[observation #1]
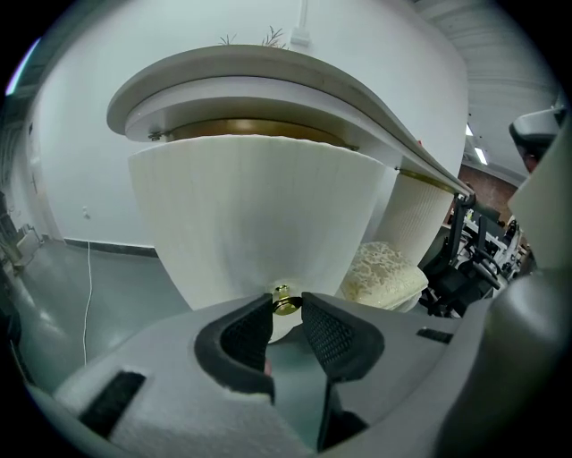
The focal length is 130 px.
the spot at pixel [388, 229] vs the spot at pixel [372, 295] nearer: spot at pixel [372, 295]
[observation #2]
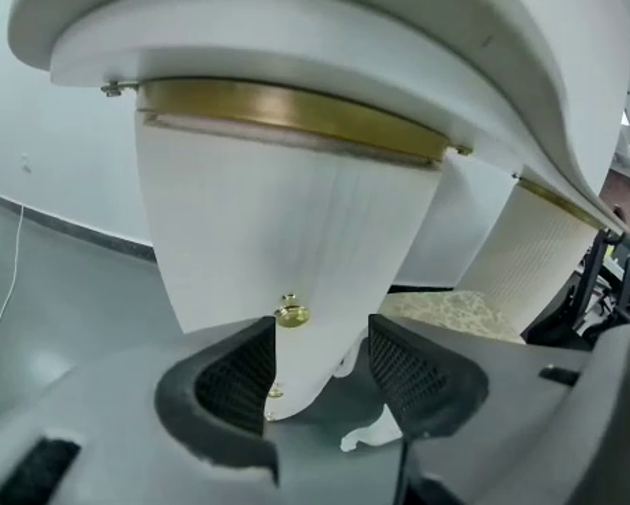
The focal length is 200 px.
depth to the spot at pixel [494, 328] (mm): 376
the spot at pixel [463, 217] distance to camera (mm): 552
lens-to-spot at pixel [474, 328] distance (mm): 374
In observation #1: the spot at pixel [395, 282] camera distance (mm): 318
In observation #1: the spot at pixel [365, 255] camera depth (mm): 426
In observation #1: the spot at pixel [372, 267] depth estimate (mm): 370
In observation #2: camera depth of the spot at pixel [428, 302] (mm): 430
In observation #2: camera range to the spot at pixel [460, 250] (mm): 633
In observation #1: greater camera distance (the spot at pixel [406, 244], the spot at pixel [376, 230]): spot at pixel [376, 230]
